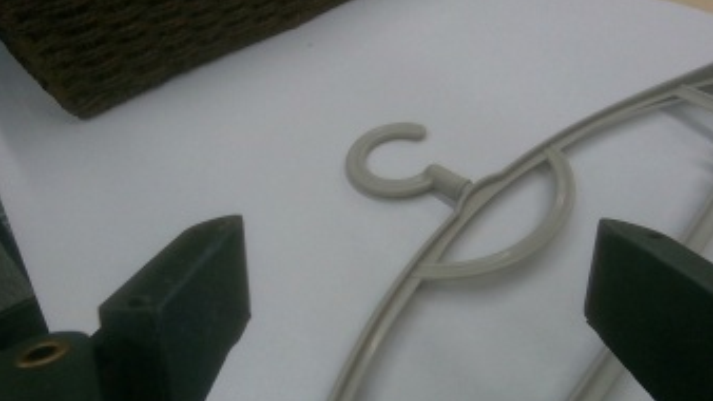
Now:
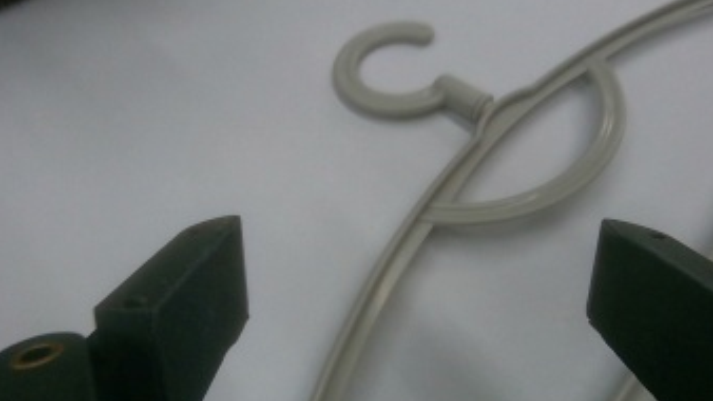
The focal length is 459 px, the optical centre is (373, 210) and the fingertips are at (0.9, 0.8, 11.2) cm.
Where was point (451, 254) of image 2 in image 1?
[437, 304]
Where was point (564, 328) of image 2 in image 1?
[528, 361]
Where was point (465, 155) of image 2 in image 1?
[447, 225]
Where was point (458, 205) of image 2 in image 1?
[442, 264]
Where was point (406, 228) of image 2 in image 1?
[399, 283]
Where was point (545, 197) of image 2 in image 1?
[513, 255]
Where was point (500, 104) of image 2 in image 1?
[477, 186]
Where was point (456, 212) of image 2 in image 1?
[441, 269]
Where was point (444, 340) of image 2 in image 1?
[430, 371]
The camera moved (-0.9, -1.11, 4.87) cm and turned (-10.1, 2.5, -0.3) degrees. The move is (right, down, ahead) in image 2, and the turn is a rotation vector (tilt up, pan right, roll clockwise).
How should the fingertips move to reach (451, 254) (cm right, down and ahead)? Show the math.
In image 1: (437, 304)
Lens distortion: small
With the camera's turn undone = (437, 304) rotated by (10.1, -2.5, 0.3) degrees = (415, 222)
Shift in x = 415 − 451 = -36 px
Pixels from centre = 415 − 373 = 42 px
Depth = (focal length × move right − pixels from centre × move ahead) ÷ shift = (459 × (-0.9) − 42 × 4.87) ÷ (-36) = (-413.1 − 204.54) ÷ (-36) = -617.64 ÷ (-36) = 17.2 cm
Right of the camera = (x − centre x) × depth ÷ focal length = (451 − 373) × 17.2 ÷ 459 = 2.9 cm
Down from the camera = (y − centre y) × depth ÷ focal length = (254 − 210) × 17.2 ÷ 459 = 1.6 cm
From the fingertips = (right, down, depth) − fingertips = (2.9, 1.6, 17.2) − (0.9, 0.8, 11.2) = (2.0, 0.8, 6.0) cm
Is that point where the fingertips would close? no
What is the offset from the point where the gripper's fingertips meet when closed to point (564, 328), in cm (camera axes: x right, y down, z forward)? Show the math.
In image 1: (528, 361)
Lens distortion: small
With the camera's turn undone = (528, 361) rotated by (10.1, -2.5, 0.3) degrees = (500, 275)
Shift in x = 500 − 564 = -64 px
Pixels from centre = 500 − 373 = 127 px
Depth = (focal length × move right − pixels from centre × move ahead) ÷ shift = (459 × (-0.9) − 127 × 4.87) ÷ (-64) = (-413.1 − 618.49) ÷ (-64) = -1031.59 ÷ (-64) = 16.1 cm
Right of the camera = (x − centre x) × depth ÷ focal length = (564 − 373) × 16.1 ÷ 459 = 6.7 cm
Down from the camera = (y − centre y) × depth ÷ focal length = (328 − 210) × 16.1 ÷ 459 = 4.1 cm
From the fingertips = (right, down, depth) − fingertips = (6.7, 4.1, 16.1) − (0.9, 0.8, 11.2) = (5.8, 3.3, 4.9) cm
Is that point where the fingertips would close? no
